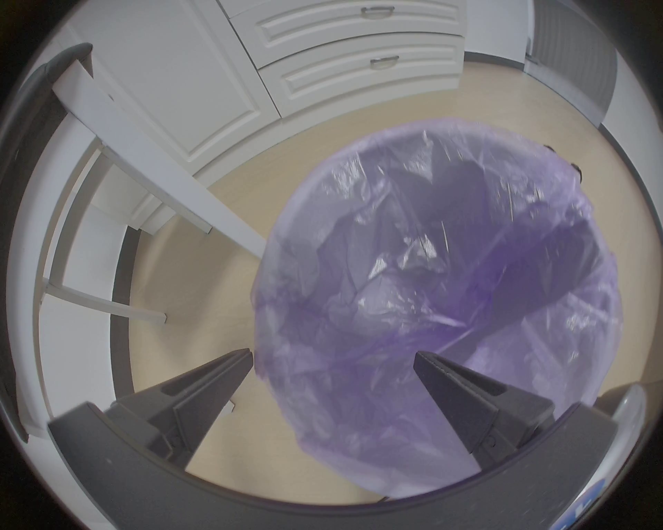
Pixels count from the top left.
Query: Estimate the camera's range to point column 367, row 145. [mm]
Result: 105
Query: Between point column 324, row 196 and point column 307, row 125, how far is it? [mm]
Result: 642
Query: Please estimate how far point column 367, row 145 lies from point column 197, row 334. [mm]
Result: 528
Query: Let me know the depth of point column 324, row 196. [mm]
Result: 104
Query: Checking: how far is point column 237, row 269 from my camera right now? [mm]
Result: 407
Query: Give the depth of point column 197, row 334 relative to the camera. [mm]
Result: 378
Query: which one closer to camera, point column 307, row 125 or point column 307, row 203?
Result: point column 307, row 203
